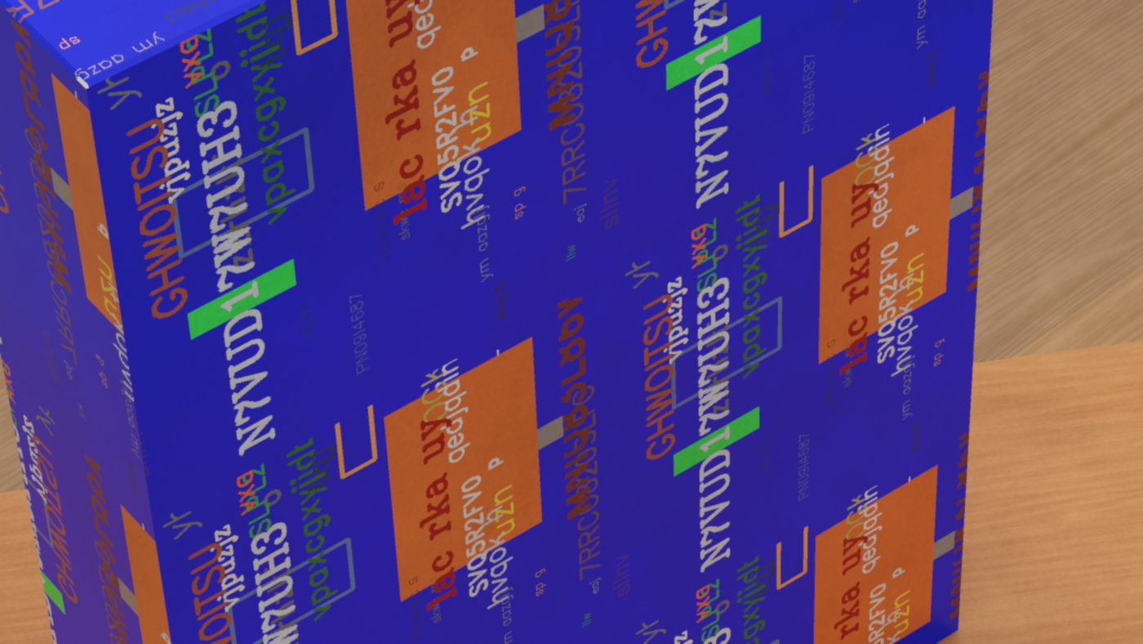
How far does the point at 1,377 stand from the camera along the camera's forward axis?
2349mm

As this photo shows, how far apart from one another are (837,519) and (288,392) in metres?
0.171

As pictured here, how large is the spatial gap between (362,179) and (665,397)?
0.368 ft

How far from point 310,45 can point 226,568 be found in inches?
4.38

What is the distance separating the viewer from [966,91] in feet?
2.556

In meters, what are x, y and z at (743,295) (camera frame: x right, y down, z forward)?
(0.033, -0.005, 0.772)

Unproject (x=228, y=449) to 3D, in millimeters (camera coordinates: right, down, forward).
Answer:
(-59, 22, 704)

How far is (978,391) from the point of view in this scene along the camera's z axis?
94.8 cm

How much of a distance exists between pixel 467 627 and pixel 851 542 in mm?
105

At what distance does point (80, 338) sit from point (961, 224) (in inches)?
7.81

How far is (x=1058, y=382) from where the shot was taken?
949 mm

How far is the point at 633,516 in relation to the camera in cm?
79.2

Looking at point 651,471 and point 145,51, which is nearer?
point 145,51

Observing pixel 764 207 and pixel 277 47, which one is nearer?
pixel 277 47

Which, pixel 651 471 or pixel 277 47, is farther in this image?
pixel 651 471

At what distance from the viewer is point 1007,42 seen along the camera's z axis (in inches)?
99.58

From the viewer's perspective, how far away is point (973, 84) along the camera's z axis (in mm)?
779

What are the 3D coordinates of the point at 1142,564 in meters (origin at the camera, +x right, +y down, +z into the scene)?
(0.128, 0.054, 0.908)

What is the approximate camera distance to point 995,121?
247.8cm

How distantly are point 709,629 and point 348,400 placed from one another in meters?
0.143

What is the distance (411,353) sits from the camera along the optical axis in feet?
2.361
